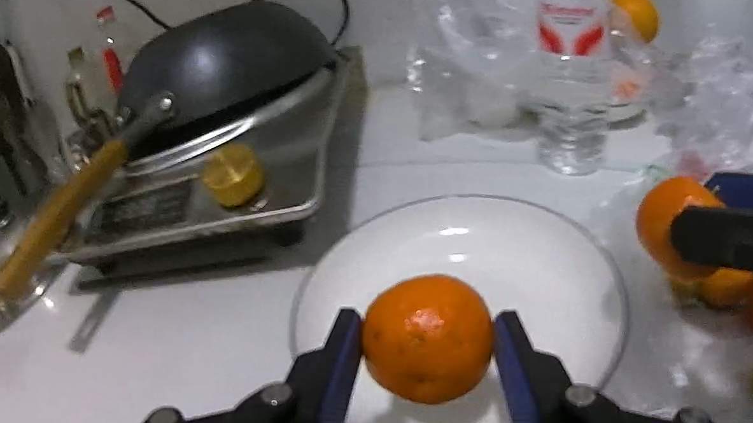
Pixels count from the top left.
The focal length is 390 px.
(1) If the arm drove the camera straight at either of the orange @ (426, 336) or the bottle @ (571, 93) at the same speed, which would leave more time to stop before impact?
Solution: the bottle
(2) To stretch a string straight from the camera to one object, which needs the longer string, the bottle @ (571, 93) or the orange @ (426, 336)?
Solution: the bottle
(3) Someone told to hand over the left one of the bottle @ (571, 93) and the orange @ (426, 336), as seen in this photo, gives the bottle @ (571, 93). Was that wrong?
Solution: yes
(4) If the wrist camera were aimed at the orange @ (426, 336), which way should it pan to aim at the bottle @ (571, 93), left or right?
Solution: right
